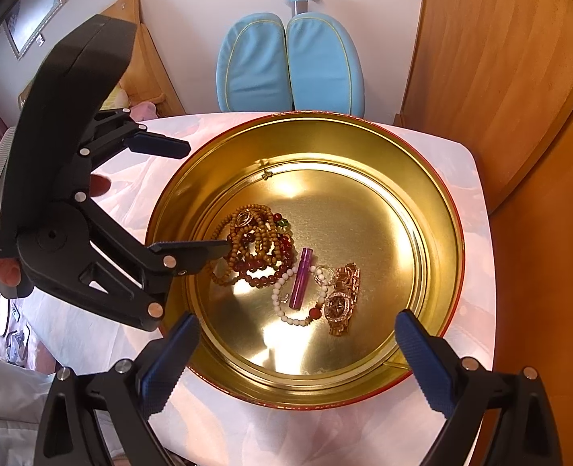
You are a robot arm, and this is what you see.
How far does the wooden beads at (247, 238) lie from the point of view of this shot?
10.2 inches
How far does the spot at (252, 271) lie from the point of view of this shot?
9.6 inches
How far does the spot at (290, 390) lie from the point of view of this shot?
7.5 inches
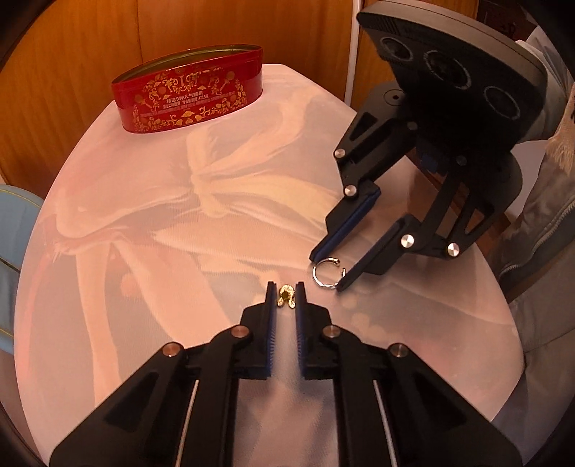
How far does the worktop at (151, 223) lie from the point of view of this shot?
6.0 inches
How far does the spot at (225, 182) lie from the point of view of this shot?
7.1 inches
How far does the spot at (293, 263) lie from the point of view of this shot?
5.6 inches
